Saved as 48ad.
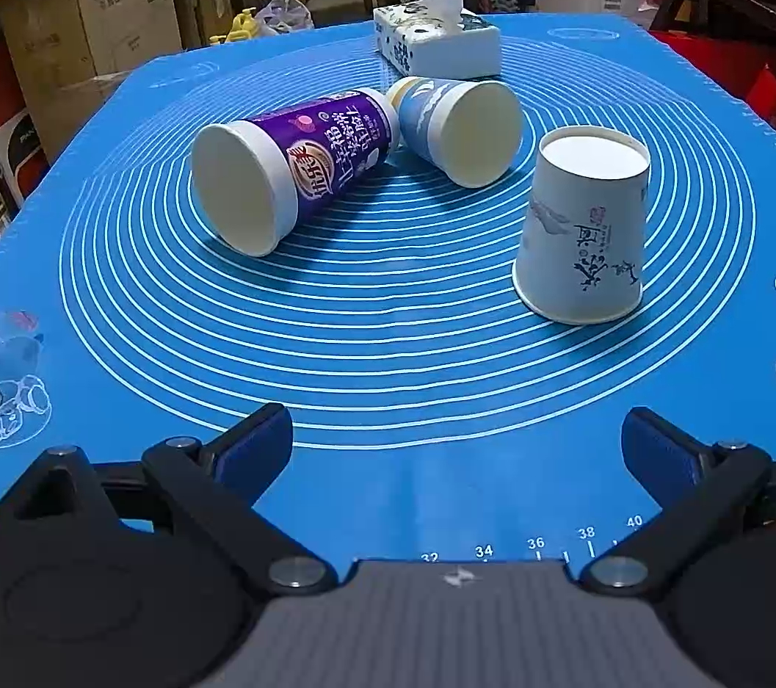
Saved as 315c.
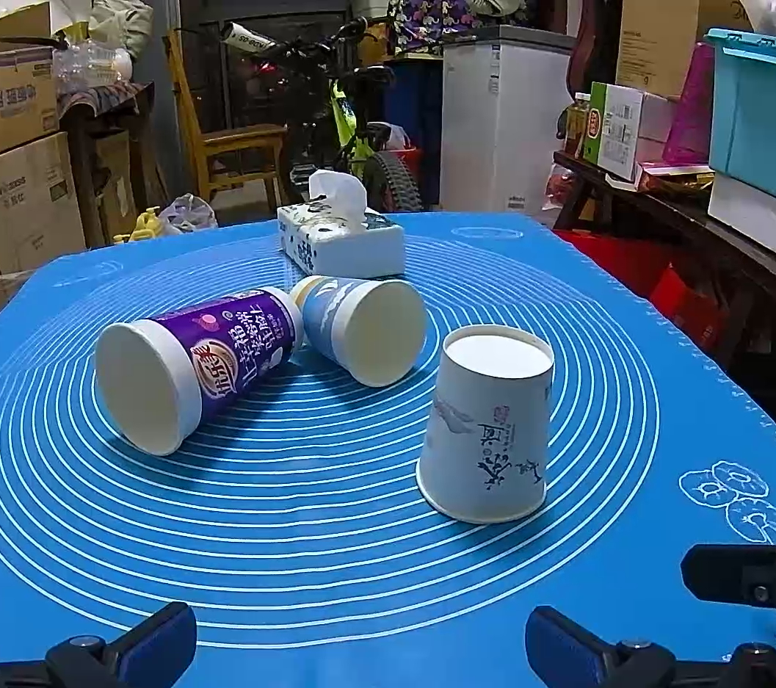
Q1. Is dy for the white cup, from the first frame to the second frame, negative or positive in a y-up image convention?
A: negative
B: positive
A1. A

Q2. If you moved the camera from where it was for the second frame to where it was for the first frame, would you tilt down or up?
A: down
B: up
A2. A

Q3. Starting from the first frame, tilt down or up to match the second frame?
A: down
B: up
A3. B

